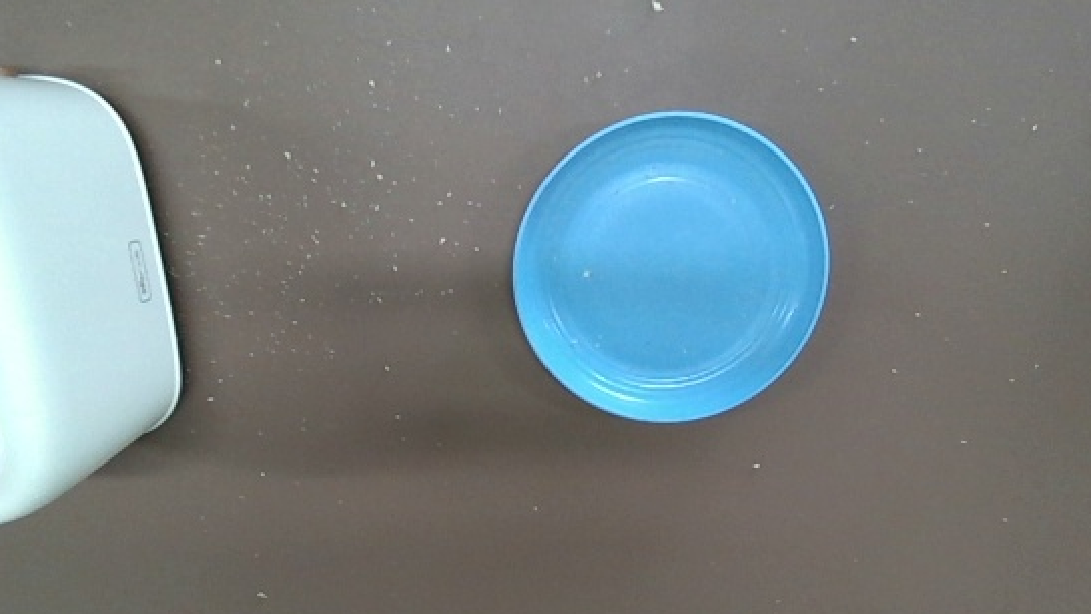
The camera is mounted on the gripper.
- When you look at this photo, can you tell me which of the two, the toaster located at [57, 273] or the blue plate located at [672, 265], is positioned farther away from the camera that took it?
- The blue plate.
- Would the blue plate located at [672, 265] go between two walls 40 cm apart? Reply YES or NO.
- YES.
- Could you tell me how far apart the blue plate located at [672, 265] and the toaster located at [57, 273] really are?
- About 35.0 cm.
